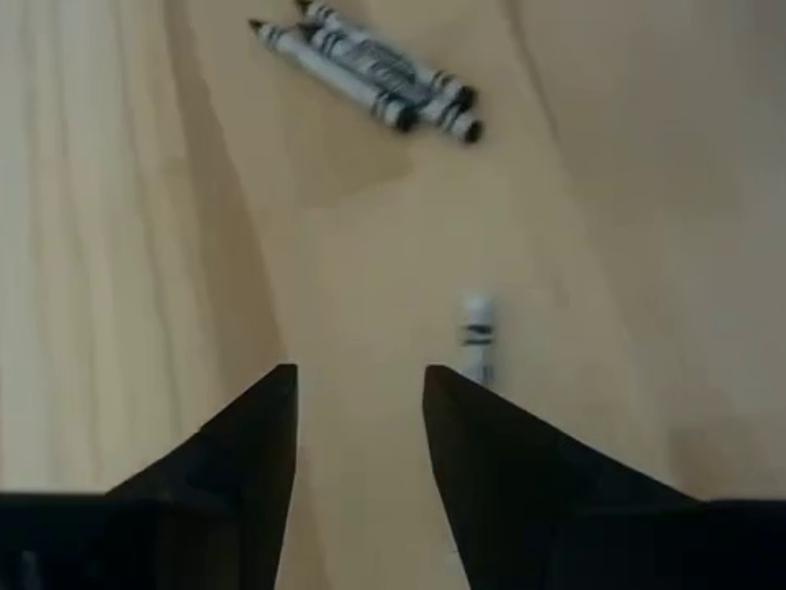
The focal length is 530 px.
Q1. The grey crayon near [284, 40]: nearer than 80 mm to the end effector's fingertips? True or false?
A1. false

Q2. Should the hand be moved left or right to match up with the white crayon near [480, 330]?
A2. right

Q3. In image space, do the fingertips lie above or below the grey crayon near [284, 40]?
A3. below

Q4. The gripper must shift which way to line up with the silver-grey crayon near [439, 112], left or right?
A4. right

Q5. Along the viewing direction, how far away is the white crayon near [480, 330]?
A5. 173 mm

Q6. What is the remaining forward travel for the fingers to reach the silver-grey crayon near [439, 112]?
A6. 102 mm

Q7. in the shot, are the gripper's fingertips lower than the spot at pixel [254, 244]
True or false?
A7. true

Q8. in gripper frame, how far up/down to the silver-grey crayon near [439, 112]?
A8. up 54 mm

